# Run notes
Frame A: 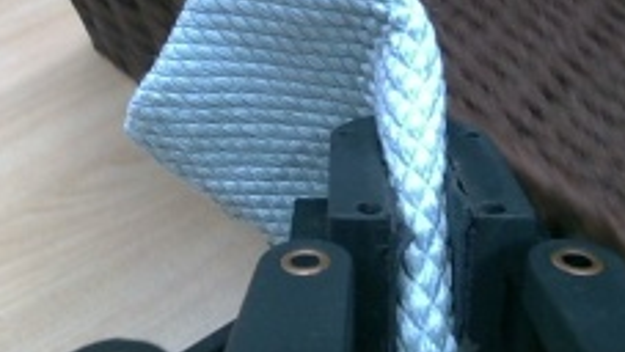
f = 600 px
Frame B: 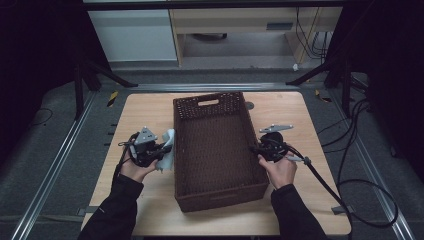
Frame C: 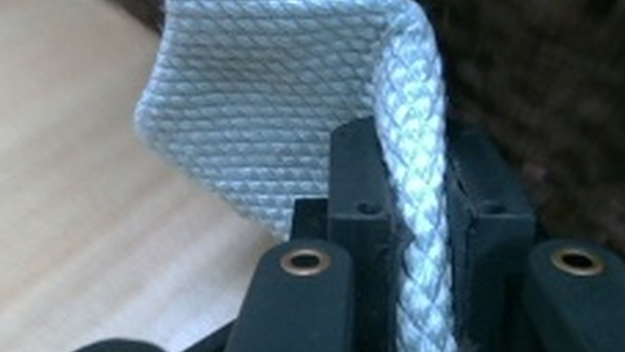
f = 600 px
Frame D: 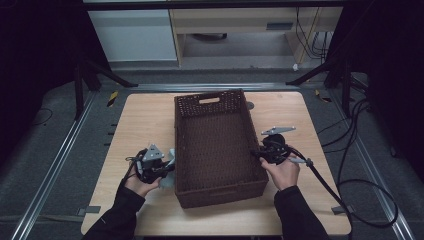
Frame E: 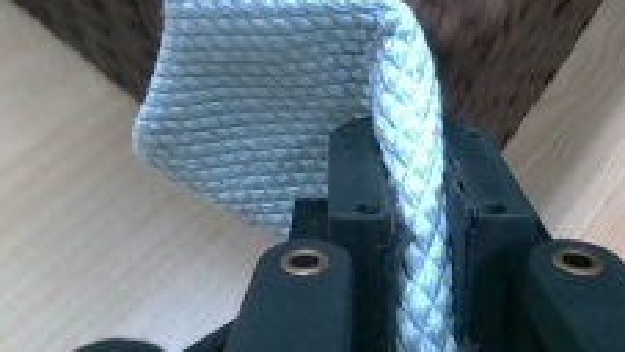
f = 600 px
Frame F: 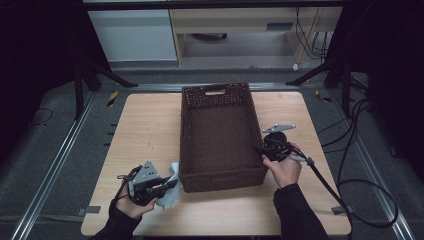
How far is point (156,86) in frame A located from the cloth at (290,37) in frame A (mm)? roughly 31 millimeters
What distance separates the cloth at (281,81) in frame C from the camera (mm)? 108 millimeters from the camera.
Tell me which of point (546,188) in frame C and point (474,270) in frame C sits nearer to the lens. Point (474,270) in frame C, I think.
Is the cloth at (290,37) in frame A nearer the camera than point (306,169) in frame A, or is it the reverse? I'd say the cloth at (290,37) in frame A.
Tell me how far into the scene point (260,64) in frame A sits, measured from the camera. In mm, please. It's about 110 millimeters away.
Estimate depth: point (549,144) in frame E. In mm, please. Approximately 230 millimeters.
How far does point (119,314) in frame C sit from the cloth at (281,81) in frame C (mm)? Approximately 90 millimeters.
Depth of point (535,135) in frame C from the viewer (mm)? That's 119 millimeters.
